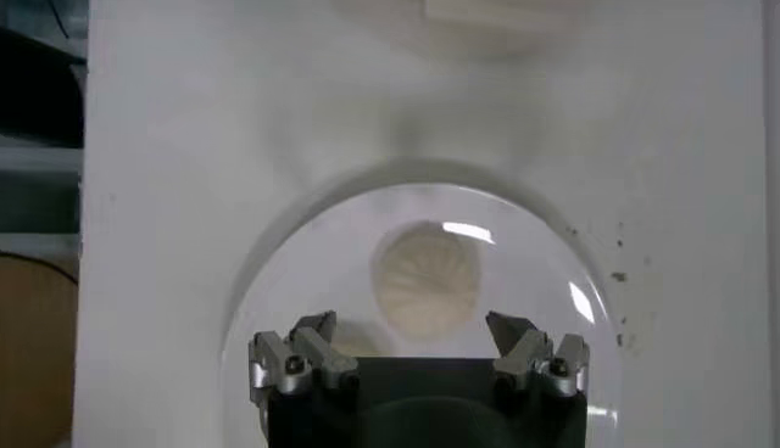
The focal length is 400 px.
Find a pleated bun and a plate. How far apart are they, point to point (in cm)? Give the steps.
Pleated bun: pixel (429, 280), depth ≈ 32.8 cm
Plate: pixel (293, 257), depth ≈ 30.1 cm
Difference in the image plane ≈ 10.7 cm
Depth difference = 32.8 − 30.1 = 2.7 cm
Straight-line distance = √(difference in the image plane² + depth difference²) = √(10.7² + 2.7²) = 11.0 cm
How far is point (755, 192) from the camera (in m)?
0.37
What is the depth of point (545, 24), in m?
0.35
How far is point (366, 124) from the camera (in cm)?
33.3
